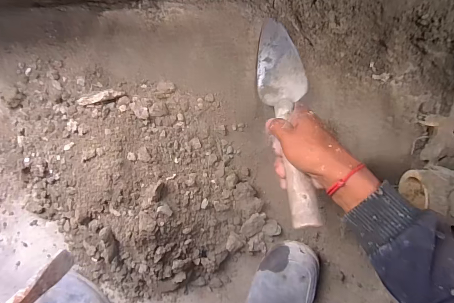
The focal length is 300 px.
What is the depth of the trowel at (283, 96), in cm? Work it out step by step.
Opposite edges: (273, 19), (296, 229)
True size ≈ 30.0 cm
Apparent size = √((296 - 273)² + (229 - 19)²) = 211 px
Depth = focal length · true size / apparent size = 300 · 30.0 / 211 = 42.7 cm
